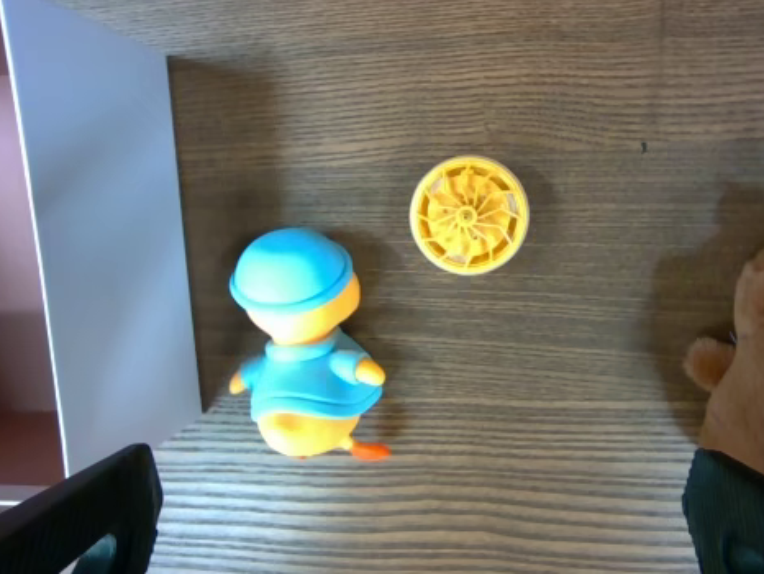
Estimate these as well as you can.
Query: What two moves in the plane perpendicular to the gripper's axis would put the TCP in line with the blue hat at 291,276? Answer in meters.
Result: Move 0.057 meters to the left and 0.021 meters down.
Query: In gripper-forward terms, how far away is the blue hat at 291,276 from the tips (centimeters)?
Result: About 13.0 centimeters.
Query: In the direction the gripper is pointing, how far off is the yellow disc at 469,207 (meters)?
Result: About 0.148 meters along the axis.
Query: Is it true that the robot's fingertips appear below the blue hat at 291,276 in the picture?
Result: Yes.
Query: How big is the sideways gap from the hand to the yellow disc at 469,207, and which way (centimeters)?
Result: 1.8 centimeters to the right or so.
